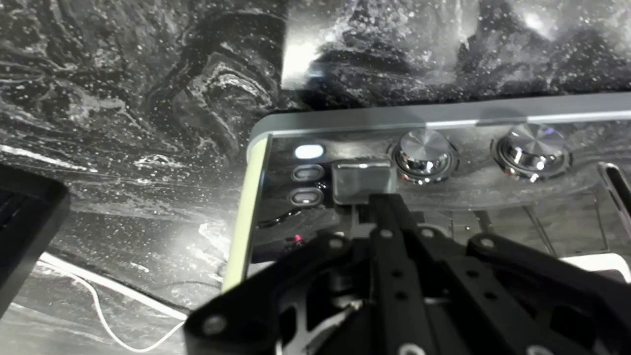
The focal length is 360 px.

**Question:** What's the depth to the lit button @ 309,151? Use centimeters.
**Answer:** 21.3 cm.

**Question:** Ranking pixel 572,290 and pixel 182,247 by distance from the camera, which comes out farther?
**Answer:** Pixel 182,247.

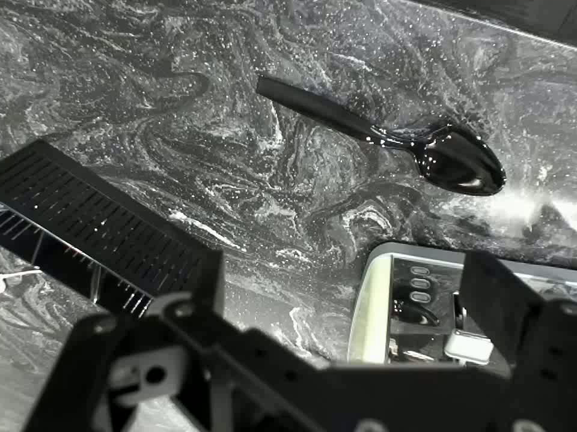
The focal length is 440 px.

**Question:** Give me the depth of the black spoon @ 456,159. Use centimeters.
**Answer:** 38.6 cm.

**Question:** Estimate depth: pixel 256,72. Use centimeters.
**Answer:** 40.1 cm.

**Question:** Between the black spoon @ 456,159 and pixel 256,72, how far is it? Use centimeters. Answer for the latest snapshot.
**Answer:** 19.1 cm.

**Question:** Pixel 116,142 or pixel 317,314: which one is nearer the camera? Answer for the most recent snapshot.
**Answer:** Pixel 116,142.

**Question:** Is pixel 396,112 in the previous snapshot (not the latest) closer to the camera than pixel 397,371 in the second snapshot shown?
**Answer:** No.

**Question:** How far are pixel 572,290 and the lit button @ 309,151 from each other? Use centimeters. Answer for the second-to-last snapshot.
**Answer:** 14.4 cm.

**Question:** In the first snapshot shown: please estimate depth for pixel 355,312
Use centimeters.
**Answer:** 9.4 cm.

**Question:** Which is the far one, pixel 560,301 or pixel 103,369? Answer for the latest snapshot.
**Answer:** Pixel 560,301.

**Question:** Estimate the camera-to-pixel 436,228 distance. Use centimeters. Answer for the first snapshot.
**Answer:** 13.1 cm.

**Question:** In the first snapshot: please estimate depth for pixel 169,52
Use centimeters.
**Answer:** 21.7 cm.

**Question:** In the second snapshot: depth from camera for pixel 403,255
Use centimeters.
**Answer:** 44.7 cm.

